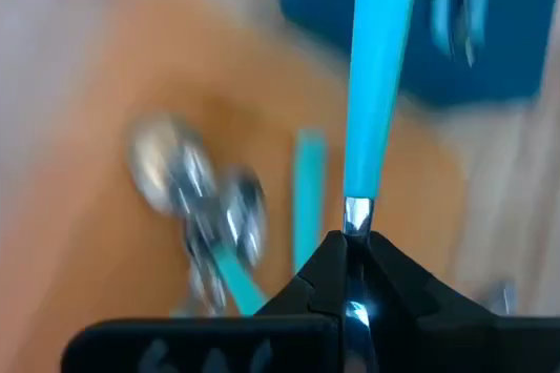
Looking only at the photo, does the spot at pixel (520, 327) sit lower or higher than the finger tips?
Lower.
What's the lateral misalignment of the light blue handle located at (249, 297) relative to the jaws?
51 millimeters to the left.
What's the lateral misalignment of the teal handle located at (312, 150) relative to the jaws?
18 millimeters to the left.
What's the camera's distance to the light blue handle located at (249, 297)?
189 millimeters.
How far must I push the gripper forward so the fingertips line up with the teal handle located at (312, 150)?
122 millimeters.
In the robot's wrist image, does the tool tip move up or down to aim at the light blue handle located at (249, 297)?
Down.
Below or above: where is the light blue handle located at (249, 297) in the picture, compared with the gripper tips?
Below.
